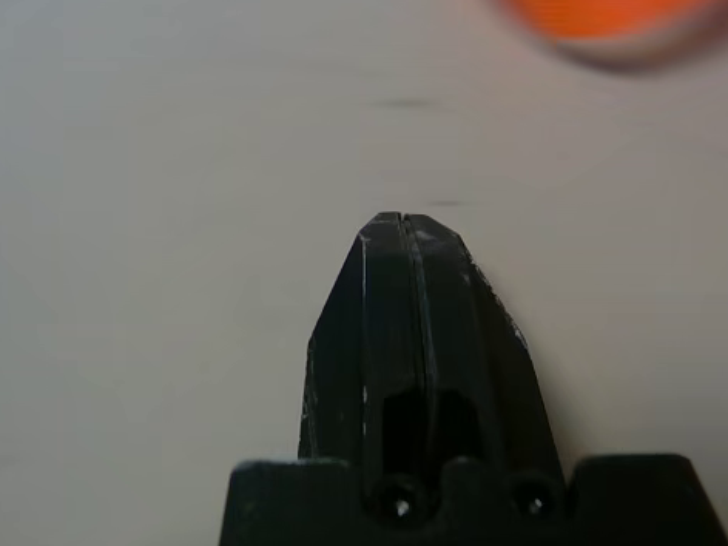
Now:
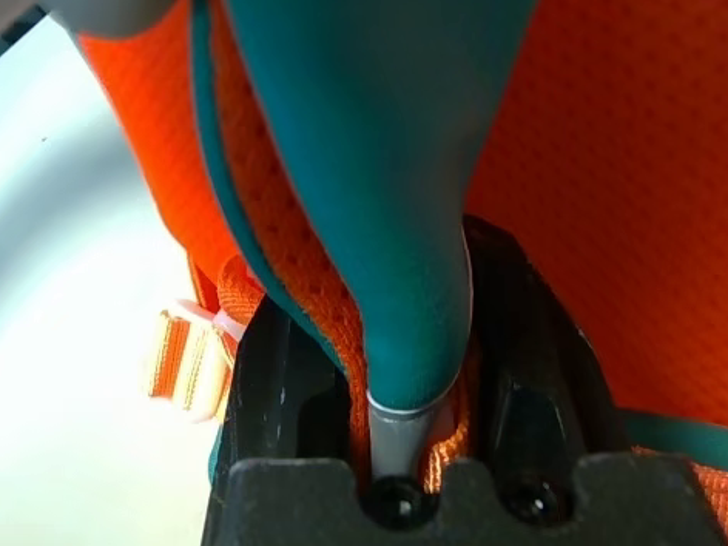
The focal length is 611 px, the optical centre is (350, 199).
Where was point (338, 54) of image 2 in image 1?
out of view
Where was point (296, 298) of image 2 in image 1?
moved
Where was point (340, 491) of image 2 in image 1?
on the gripper
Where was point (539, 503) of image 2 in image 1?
on the gripper
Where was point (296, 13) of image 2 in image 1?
out of view
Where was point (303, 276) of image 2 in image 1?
moved
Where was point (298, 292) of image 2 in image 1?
moved
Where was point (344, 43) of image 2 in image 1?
out of view
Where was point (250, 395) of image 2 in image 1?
on the gripper
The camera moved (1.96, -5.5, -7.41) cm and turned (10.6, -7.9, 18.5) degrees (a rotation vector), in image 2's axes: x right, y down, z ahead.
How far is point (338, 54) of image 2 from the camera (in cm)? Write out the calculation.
In image 1: out of view, so can't triangulate
Depth by eye ≈ 6.5 cm
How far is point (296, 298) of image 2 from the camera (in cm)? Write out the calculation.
In image 1: it moved, so can't triangulate
Depth by eye ≈ 8.4 cm
